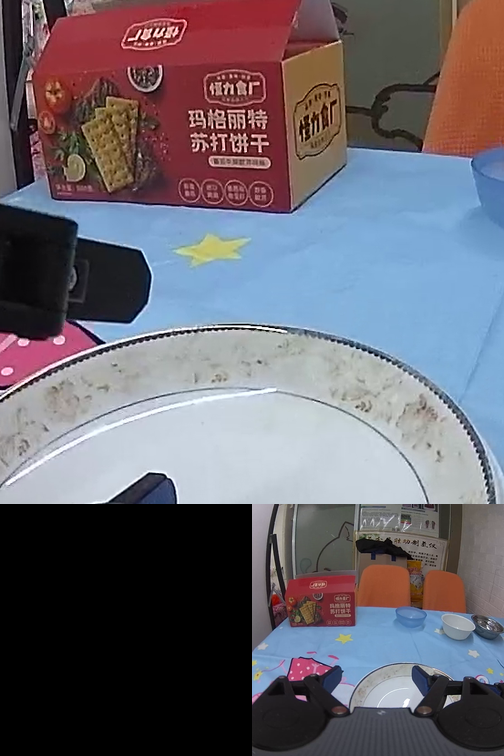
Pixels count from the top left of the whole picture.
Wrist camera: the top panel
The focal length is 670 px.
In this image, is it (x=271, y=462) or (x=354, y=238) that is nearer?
(x=271, y=462)

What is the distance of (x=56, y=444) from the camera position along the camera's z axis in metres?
0.21

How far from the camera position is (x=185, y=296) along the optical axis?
375 millimetres

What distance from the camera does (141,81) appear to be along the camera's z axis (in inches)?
19.43

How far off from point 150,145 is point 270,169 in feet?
0.33

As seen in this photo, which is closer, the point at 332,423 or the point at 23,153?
the point at 332,423

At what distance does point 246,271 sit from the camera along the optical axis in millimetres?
401

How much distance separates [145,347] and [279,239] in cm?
22.2

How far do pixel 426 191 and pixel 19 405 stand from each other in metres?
0.37

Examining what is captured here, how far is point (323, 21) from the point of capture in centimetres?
52.6

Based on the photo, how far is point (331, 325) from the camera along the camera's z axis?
33.1cm

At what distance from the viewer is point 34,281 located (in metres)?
0.10

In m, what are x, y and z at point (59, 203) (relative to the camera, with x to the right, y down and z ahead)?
(-0.165, -0.043, 0.563)

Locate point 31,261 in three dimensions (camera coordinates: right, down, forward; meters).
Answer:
(-0.032, 0.001, 0.096)

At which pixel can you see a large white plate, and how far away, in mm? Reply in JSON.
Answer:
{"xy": [221, 478], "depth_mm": 198}

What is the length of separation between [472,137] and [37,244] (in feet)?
3.09

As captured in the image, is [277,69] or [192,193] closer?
[277,69]

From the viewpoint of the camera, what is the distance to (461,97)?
958 mm
